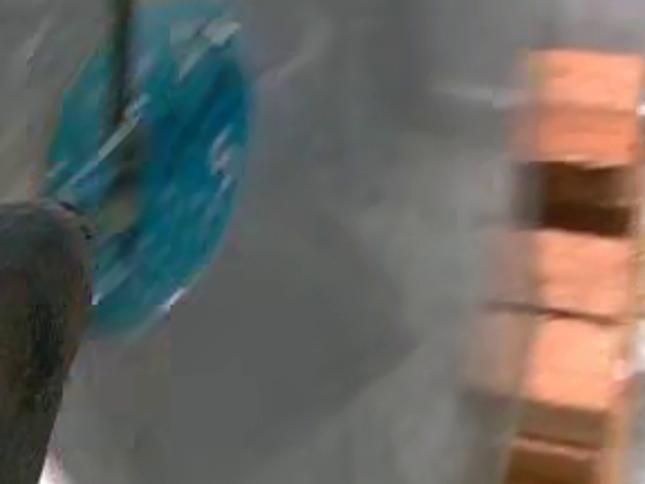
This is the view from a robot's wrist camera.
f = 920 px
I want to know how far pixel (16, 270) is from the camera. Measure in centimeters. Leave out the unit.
7.9
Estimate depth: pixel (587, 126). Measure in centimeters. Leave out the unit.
92.5
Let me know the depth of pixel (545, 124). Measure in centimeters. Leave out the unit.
93.7
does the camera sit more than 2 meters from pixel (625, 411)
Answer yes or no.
no
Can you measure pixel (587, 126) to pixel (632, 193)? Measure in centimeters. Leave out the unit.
8.2
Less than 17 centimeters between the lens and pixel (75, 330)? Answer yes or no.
yes
